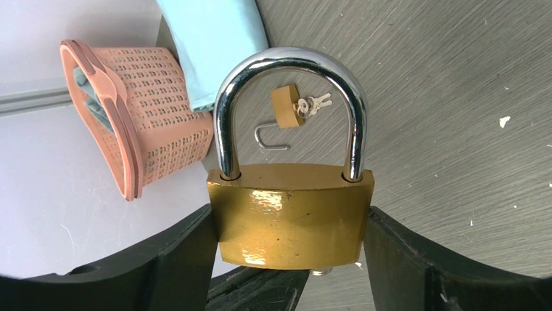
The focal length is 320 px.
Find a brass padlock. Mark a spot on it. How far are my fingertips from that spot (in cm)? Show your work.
Where the fingertips would meet: at (289, 213), depth ≈ 14.9 cm
Brass padlock: at (289, 208), depth ≈ 12.5 cm
Ahead = object depth - fingertip depth = 12.5 - 14.9 = -2.4 cm
Right of the fingertips ≈ 0.1 cm
Down from the fingertips ≈ -0.5 cm
Straight-line distance = √(ahead² + right² + down²) = √((-2.4)² + 0.1² + (-0.5)²) = 2.5 cm
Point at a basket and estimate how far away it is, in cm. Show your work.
Pixel: (157, 138)
Opposite edges: (110, 48), (174, 171)
Size in pixels = √((174 - 110)² + (171 - 48)²) = 139 px
Physical size ≈ 25.3 cm
Distance = focal length × physical size / size in pixels = 320 × 25.3 / 139 = 58.2 cm
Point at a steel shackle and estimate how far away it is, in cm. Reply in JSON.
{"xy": [285, 58], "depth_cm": 10.0}
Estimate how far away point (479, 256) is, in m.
0.320
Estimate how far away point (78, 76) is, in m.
0.596
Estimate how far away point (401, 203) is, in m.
0.368
